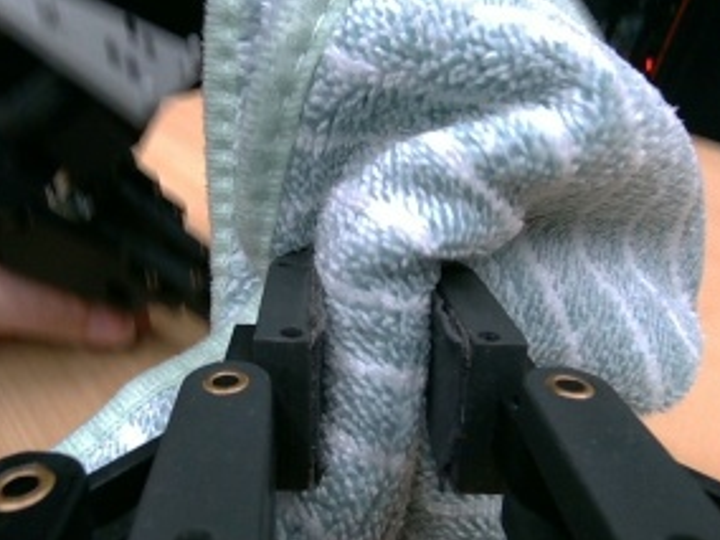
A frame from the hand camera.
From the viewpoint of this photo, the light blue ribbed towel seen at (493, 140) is 9.1 cm away.
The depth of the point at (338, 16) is 9.1 cm.
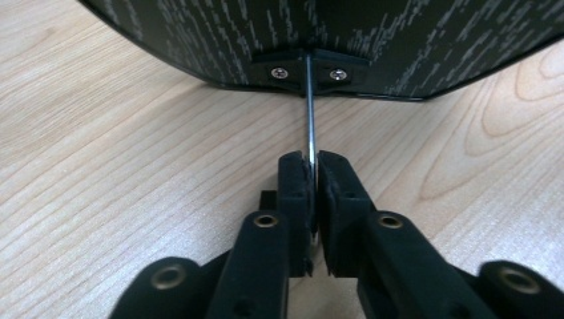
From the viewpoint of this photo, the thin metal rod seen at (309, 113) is 10.2 cm away.
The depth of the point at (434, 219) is 10.3 cm.
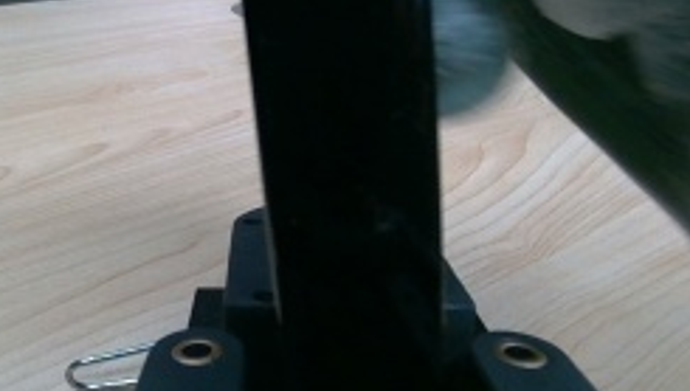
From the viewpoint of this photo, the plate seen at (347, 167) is 6.3 cm away.
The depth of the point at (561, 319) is 25.1 cm.
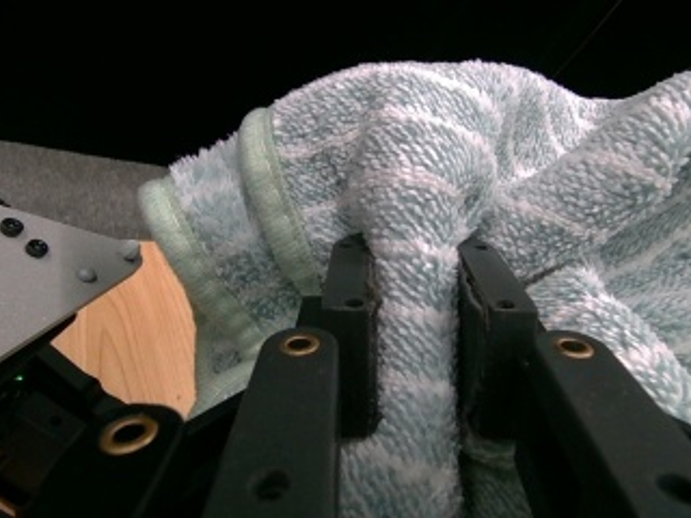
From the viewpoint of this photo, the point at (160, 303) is 35.8 cm away.
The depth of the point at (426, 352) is 8.5 cm.
